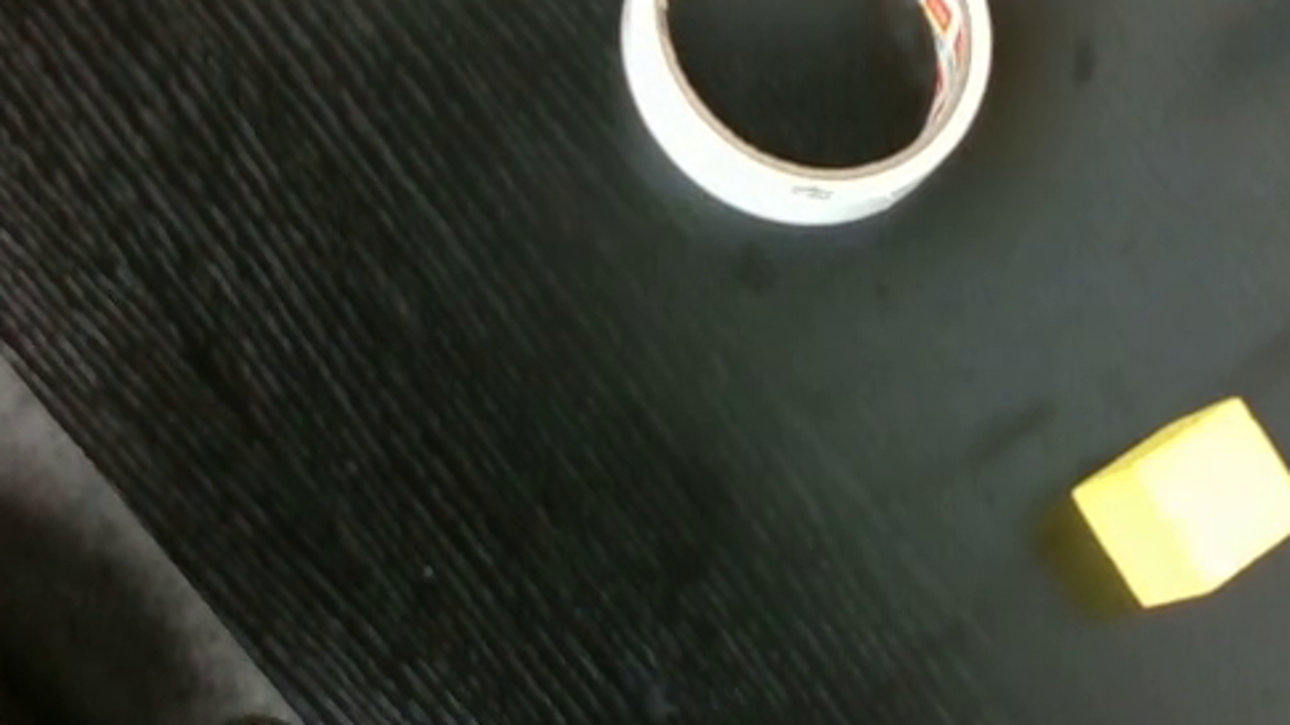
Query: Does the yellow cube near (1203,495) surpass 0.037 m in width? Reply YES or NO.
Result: YES
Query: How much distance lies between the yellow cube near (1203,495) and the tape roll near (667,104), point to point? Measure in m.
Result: about 0.160 m
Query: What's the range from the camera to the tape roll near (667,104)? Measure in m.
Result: about 0.387 m
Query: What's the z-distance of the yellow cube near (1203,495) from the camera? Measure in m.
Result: about 0.386 m
